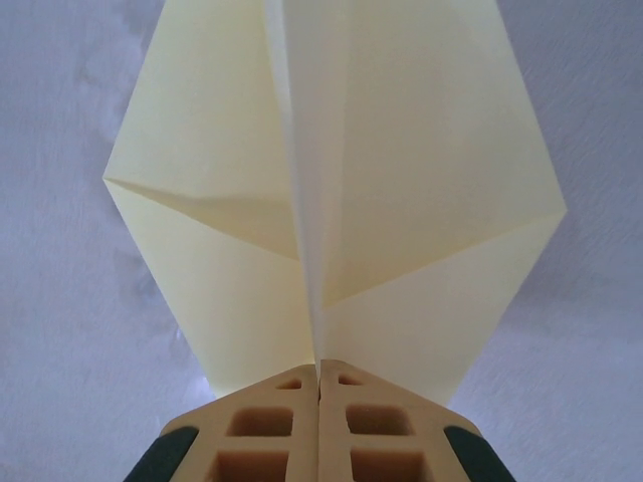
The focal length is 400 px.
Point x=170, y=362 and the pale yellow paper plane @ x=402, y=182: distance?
11.1 cm

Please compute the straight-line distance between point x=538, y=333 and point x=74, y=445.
18.1 cm

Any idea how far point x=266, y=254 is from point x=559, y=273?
8.7 cm

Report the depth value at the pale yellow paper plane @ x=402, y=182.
9.0 cm

